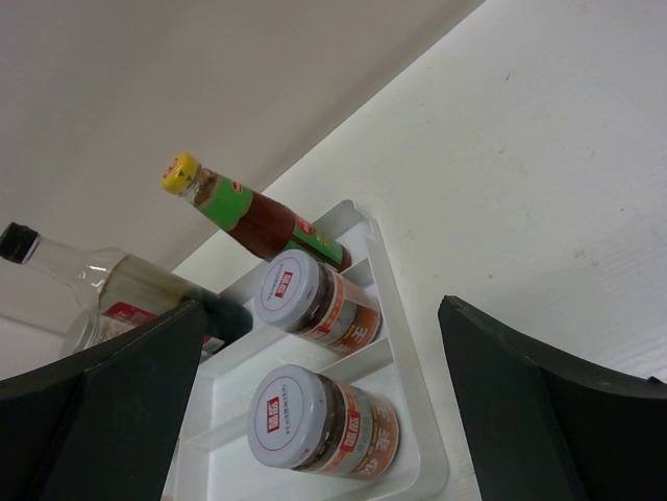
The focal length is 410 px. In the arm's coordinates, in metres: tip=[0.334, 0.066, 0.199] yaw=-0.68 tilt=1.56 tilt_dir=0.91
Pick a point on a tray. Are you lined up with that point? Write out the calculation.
Tray: pixel (214, 467)
Spot straight below the gripper: (520, 416)
Error right in the picture ≈ -0.312 m
Error up in the picture ≈ 0.014 m, ignoring height (the point only appears below the landing spot because of the viewpoint)
Picture right, in the arm's axes = (cos(yaw), sin(yaw)) = (cos(-0.68), sin(-0.68)) = (0.778, -0.629)
Picture up, in the arm's axes = (-sin(yaw), cos(yaw)) = (0.629, 0.778)
Move = error right × picture right + error up × picture up = -0.312 × (0.778, -0.629) + 0.014 × (0.629, 0.778) = (-0.234, 0.207) m
New position = tip + move = (0.334, 0.066) + (-0.234, 0.207) = (0.100, 0.273) m
Distance to move = √((-0.234)² + 0.207²) = 0.312 m
Lined up (within 0.02 m)? 0.312 ≥ 0.02, so no
